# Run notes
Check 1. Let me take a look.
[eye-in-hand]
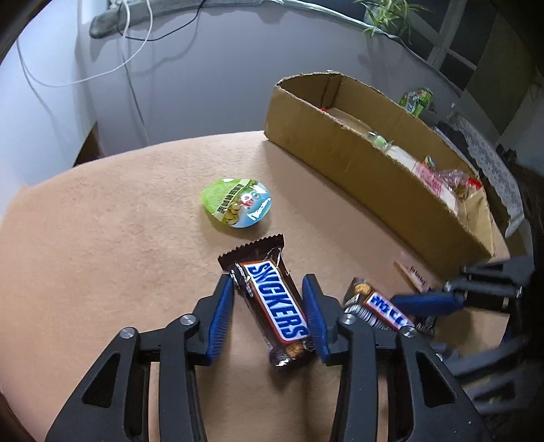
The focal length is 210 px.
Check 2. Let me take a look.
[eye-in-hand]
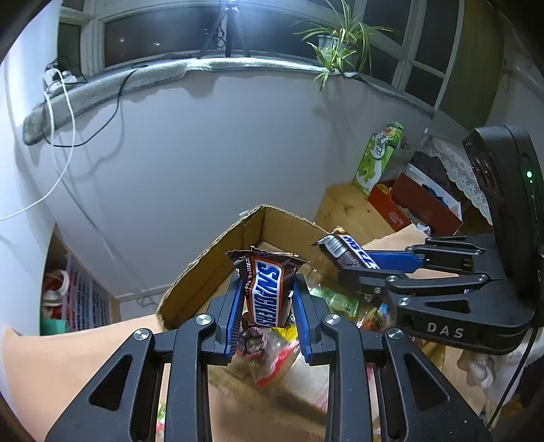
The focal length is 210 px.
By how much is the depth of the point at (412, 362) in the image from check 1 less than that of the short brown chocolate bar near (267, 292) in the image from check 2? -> 5.3 centimetres.
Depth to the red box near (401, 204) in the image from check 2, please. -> 66.3 centimetres.
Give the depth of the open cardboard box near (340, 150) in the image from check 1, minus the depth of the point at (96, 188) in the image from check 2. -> -24.2 centimetres.
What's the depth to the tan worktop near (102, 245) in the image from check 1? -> 11.8 centimetres.
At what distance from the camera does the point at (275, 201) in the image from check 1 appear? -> 16.3 centimetres.
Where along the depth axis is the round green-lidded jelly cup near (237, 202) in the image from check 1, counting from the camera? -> 13.3 centimetres.
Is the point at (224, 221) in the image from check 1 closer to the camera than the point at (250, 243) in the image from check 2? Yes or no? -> Yes.
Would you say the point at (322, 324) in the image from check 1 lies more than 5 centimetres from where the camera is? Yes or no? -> Yes.
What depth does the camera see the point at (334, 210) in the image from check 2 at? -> 78.1 centimetres.
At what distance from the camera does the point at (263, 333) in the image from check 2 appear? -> 16.7 centimetres.
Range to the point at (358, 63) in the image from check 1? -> 48.0 centimetres.
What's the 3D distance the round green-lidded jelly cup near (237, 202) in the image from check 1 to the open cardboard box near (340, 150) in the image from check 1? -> 9.0 centimetres.
